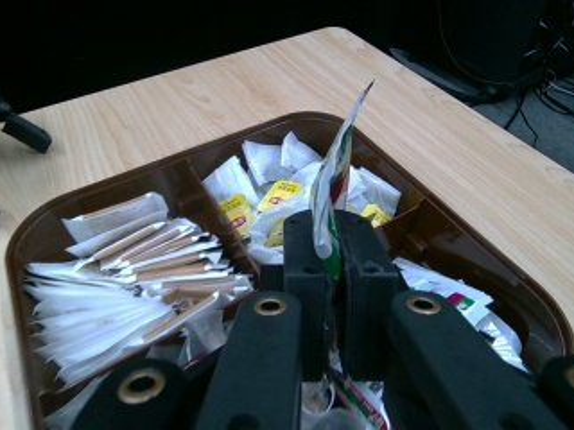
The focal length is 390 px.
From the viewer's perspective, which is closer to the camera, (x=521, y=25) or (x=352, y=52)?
(x=352, y=52)

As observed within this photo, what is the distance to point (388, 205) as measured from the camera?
29.2 centimetres

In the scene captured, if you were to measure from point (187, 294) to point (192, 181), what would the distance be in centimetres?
10.6

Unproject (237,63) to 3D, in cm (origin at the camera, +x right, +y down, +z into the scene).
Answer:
(-6.3, -19.5, 50.1)

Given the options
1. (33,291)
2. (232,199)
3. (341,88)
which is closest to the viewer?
(33,291)

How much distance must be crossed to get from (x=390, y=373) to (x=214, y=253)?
19.8 centimetres

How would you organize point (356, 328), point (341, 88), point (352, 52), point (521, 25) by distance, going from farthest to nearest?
point (521, 25) > point (352, 52) > point (341, 88) > point (356, 328)

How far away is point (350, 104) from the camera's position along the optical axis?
0.44 metres

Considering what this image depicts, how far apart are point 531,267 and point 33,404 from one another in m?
0.33

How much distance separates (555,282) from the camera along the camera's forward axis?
0.952 feet

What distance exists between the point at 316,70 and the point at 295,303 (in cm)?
46.3

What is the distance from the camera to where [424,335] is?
2.45 inches

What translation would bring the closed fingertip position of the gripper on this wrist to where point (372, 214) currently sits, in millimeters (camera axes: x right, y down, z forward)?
(50, -7, 161)

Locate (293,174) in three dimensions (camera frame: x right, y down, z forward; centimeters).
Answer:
(0.5, -3.2, 31.1)

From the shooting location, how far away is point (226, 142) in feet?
1.00

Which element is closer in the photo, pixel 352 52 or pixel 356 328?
pixel 356 328

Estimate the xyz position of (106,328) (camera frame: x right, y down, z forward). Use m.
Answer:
(-0.097, 0.062, 0.211)

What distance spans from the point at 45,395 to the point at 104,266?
0.300 feet

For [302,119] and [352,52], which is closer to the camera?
[302,119]

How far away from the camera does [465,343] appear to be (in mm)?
60

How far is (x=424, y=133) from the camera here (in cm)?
40.6

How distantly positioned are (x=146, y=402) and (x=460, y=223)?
237 millimetres

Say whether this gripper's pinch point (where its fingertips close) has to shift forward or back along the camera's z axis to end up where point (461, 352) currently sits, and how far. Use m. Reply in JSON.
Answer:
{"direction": "back", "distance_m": 0.054}

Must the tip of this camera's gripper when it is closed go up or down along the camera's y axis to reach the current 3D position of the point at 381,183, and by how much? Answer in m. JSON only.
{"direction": "up", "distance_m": 0.030}

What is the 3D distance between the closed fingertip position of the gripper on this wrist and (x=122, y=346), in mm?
148

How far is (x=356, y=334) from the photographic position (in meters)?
0.08

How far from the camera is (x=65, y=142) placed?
0.40m
